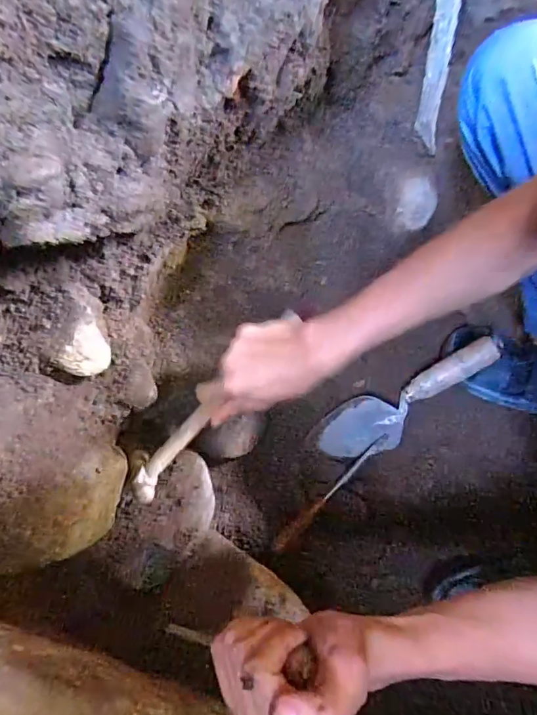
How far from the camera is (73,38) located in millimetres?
280

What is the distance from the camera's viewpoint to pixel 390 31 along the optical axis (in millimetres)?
593

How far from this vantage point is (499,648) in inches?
12.00

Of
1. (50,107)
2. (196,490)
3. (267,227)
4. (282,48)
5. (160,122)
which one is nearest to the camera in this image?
(50,107)

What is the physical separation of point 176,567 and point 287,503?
17.6 cm

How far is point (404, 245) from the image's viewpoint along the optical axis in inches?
25.08

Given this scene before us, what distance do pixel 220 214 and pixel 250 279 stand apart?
0.359 ft

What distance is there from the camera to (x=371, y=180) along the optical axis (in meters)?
0.62

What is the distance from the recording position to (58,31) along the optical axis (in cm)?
27.2

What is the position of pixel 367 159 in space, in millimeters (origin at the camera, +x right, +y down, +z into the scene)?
(136, -274, 622)

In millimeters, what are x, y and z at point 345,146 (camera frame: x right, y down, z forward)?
(105, -288, 615)

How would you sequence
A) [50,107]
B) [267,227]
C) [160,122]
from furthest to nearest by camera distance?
[267,227]
[160,122]
[50,107]

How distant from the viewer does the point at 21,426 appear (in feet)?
1.25

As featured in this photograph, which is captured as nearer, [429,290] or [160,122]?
[160,122]

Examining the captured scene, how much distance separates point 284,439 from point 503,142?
0.43m

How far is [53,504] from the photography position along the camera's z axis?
0.37 meters

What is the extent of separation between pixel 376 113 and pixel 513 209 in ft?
1.10

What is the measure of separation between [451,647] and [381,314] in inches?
10.71

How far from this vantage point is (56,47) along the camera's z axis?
0.912 feet

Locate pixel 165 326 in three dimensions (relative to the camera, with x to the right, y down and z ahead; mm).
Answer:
(-126, -38, 552)

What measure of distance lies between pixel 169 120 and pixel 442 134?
0.50 meters

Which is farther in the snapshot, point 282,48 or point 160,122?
point 282,48

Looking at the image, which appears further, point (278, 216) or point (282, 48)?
point (278, 216)
